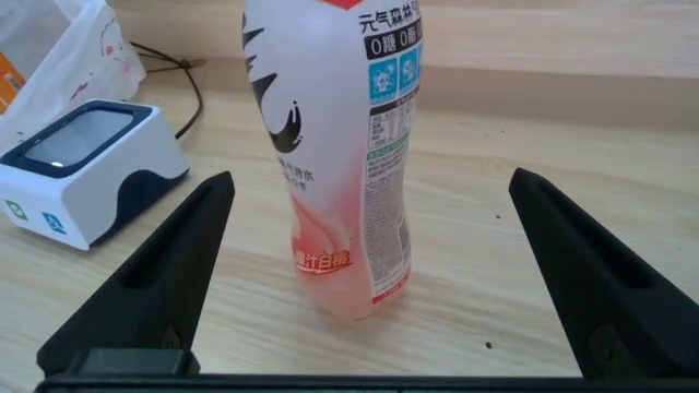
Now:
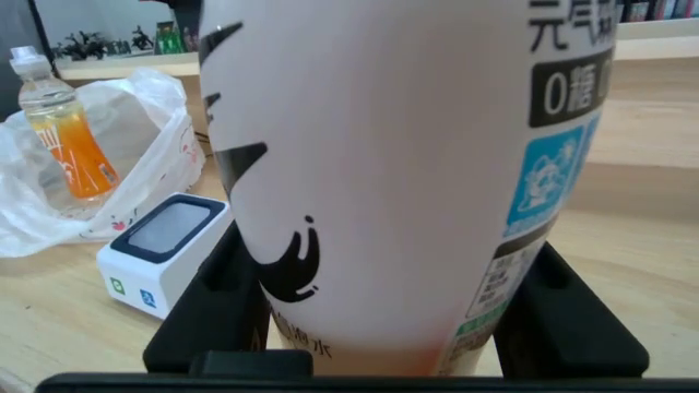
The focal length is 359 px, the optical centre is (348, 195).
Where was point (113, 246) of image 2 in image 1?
[2, 161]
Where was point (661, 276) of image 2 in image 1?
[666, 186]
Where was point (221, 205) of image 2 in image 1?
[147, 110]
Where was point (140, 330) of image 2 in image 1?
[48, 261]
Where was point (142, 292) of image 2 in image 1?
[45, 215]
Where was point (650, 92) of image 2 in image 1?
out of view
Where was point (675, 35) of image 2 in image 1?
out of view
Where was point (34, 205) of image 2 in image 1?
out of view
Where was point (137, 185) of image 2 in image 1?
[45, 92]
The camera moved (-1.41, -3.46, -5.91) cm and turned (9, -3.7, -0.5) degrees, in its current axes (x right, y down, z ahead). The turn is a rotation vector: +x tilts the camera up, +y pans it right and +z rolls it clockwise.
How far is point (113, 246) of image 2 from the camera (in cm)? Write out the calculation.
In image 1: (2, 161)
Lens distortion: small
Without the rotation = (2, 161) rotated by (-9, 3.7, 0.5) degrees = (45, 215)
Parallax in x = 45 - 113 = -68 px
Pixels from centre = 45 - 348 = -303 px
Depth = (focal length * move right - pixels from centre * move ahead) / parallax = (359 * (-1.41) - (-303) * (-5.91)) / (-68) = (-506.19 - 1790.73) / (-68) = -2296.92 / (-68) = 33.8 cm
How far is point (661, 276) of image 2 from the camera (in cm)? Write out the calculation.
In image 1: (666, 186)
Lens distortion: small
Without the rotation = (666, 186) rotated by (-9, 3.7, 0.5) degrees = (713, 247)
Parallax in x = 713 - 661 = 52 px
Pixels from centre = 713 - 348 = 365 px
Depth = (focal length * move right - pixels from centre * move ahead) / parallax = (359 * (-1.41) - 365 * (-5.91)) / 52 = (-506.19 - (-2157.15)) / 52 = 1650.96 / 52 = 31.7 cm
